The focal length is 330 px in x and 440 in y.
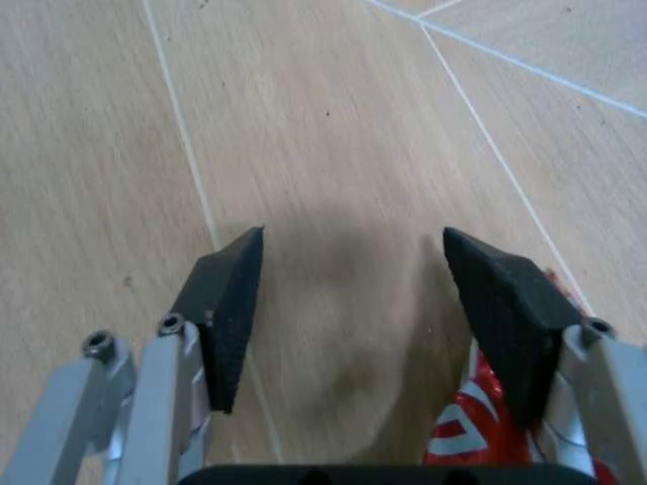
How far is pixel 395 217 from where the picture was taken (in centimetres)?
15.0

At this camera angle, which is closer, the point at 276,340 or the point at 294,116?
the point at 276,340

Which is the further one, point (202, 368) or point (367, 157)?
point (367, 157)

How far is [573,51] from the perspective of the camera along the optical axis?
19.2 centimetres

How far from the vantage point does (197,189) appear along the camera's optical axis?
146 millimetres

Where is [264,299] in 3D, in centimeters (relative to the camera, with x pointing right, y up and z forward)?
(-2.3, -1.7, 13.4)

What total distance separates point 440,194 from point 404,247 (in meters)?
0.029

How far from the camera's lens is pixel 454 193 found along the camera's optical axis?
6.15 inches

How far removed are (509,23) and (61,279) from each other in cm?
25.5

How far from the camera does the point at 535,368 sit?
0.297ft

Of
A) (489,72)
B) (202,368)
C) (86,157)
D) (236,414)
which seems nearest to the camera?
(202,368)

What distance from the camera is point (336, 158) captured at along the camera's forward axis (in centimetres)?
15.6

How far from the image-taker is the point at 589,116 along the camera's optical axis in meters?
0.178

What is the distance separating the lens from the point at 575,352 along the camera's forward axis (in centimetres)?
8.1

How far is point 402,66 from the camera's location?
0.177m

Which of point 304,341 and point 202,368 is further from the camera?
point 304,341

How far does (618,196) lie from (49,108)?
282mm

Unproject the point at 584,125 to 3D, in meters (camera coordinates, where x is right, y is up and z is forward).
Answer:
(0.146, 0.049, 0.176)

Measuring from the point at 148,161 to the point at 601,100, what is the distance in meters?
0.244

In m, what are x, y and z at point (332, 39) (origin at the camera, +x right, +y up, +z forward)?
(0.007, 0.085, 0.179)

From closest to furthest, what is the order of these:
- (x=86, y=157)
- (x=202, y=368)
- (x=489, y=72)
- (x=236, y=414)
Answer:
(x=202, y=368) → (x=236, y=414) → (x=86, y=157) → (x=489, y=72)

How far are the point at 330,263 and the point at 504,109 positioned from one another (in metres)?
0.119

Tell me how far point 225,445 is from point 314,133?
0.109 metres
